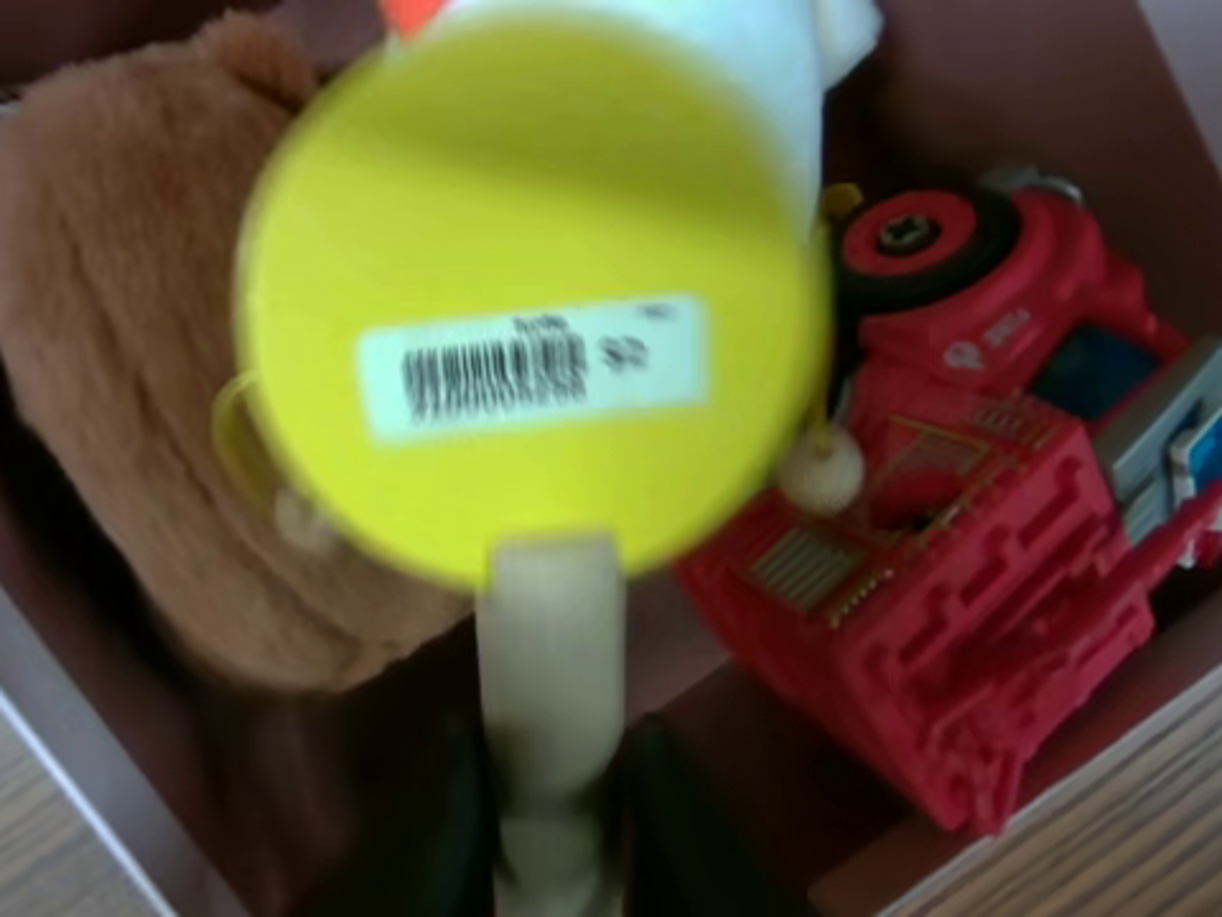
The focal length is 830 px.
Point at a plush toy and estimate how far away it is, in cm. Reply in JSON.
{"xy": [105, 383], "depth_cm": 10.2}
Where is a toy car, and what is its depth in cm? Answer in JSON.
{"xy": [971, 587], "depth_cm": 11.5}
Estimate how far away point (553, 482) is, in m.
0.076
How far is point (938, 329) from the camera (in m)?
0.133
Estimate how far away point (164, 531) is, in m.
0.107
